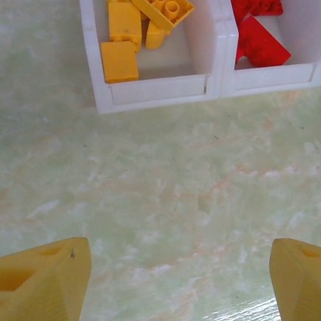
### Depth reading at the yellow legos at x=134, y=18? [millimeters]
291 mm

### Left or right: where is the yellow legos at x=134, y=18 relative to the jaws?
left

